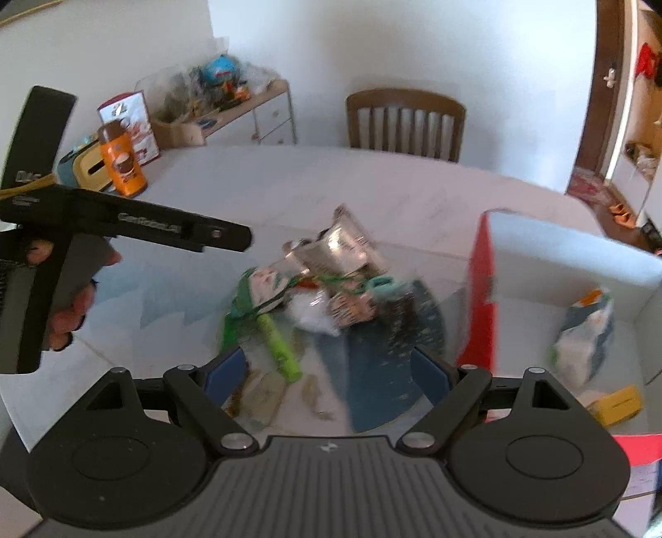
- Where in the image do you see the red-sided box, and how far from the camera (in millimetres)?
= column 538, row 265, 288 mm
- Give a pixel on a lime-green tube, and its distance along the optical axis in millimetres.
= column 279, row 348, 297 mm
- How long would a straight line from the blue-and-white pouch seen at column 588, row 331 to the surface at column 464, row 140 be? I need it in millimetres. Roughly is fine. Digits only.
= 1141
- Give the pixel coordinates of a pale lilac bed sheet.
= not in view
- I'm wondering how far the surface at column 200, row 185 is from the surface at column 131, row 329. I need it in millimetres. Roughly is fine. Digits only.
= 370
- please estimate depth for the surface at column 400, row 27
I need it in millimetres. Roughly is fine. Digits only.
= 869
